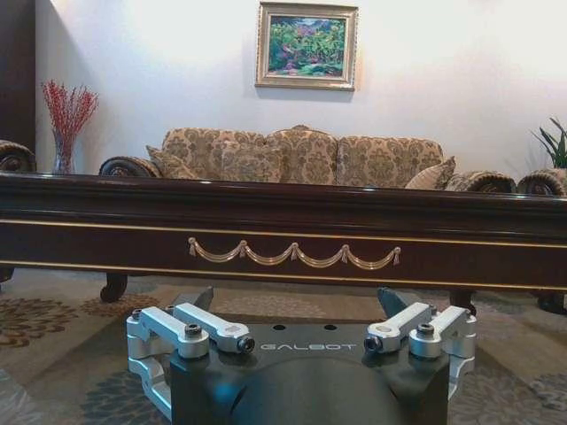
Which of the surface at (x=438, y=157) and the table at (x=291, y=221) is at the greater distance from the camera? The surface at (x=438, y=157)
delta depth the surface at (x=40, y=54) vs the surface at (x=497, y=366)? [metres] A rough figure will do. 1.8 meters
Is the surface at (x=485, y=405) or the surface at (x=134, y=105) the nearer one? The surface at (x=485, y=405)
How far from the camera would you say the surface at (x=28, y=331) is? [metres] A rough figure will do. 1.1 meters
